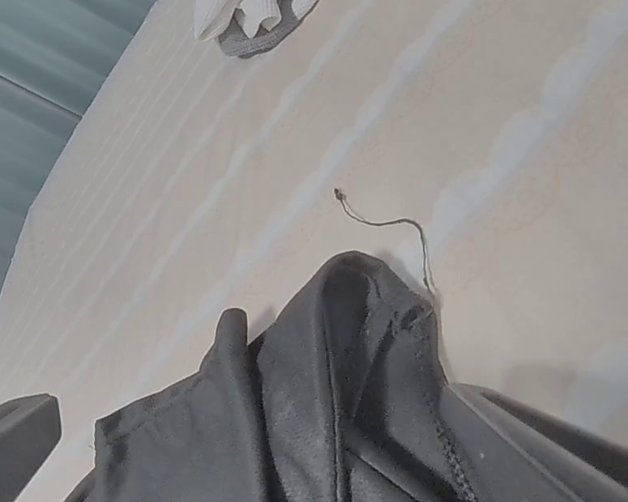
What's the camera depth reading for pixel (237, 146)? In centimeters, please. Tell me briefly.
Roughly 29.1 cm.
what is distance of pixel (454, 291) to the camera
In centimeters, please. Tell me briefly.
Pixel (454, 291) sits about 14.2 cm away.
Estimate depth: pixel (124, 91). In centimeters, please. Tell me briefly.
Roughly 76.4 cm from the viewpoint.
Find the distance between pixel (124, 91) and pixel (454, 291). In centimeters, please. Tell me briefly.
That's roughly 83.0 cm.
